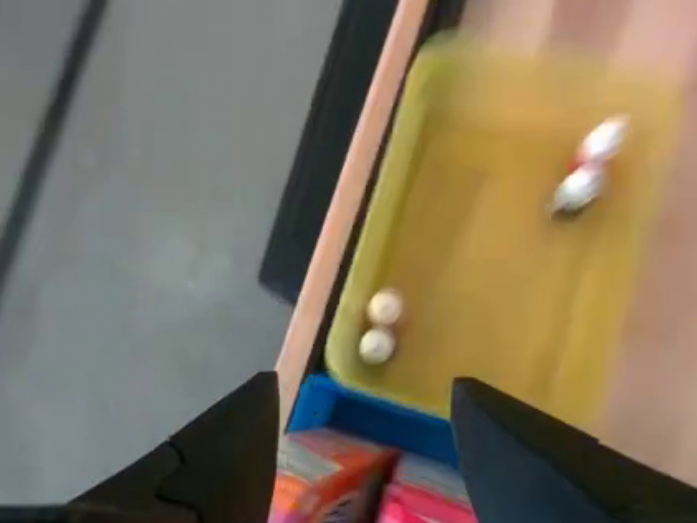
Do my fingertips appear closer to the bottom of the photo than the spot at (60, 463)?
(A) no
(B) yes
(A)
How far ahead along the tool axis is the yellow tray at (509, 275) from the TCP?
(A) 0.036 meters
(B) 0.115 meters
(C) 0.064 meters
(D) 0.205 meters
(D)
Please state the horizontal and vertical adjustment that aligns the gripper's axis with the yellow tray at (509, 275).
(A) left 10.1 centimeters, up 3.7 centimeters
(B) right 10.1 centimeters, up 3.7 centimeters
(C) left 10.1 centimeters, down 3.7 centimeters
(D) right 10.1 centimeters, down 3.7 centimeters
(D)
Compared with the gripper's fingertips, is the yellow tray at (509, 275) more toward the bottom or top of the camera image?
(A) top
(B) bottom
(A)
